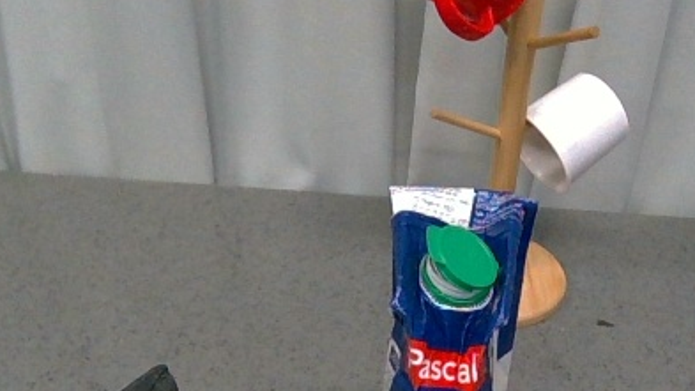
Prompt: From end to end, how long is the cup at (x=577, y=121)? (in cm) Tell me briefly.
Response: 9.0cm.

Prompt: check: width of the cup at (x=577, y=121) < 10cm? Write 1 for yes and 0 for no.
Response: 1

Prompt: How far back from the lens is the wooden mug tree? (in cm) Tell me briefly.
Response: Approximately 58.7cm.

